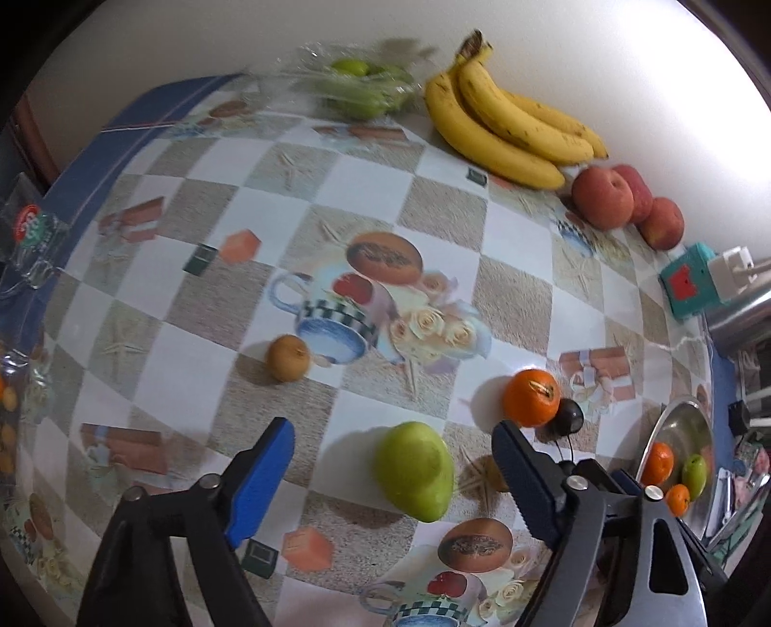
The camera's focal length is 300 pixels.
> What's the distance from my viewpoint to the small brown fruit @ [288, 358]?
It's roughly 0.14 meters from the lens.
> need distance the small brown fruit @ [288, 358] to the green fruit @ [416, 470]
approx 0.08 meters
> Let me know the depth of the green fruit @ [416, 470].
The camera is 0.12 meters from the green fruit @ [416, 470].
